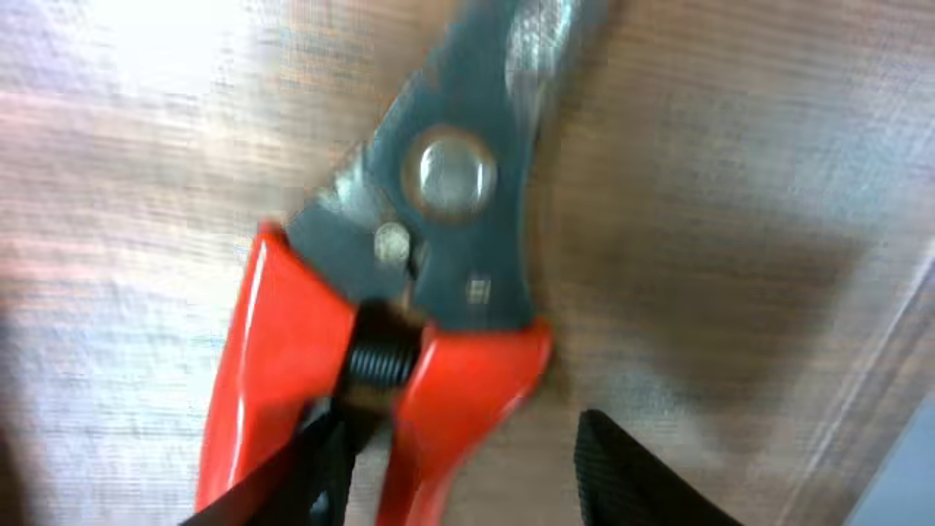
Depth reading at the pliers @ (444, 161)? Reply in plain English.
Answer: Seen from the camera, the pliers @ (444, 161) lies at a depth of 7.3 centimetres.
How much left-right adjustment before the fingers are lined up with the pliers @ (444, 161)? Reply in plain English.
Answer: To line the gripper up with the pliers @ (444, 161), it needs to move 0.3 centimetres left.
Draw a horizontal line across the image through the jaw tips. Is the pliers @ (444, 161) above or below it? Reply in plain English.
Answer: The pliers @ (444, 161) appears above the jaw tips in the image.
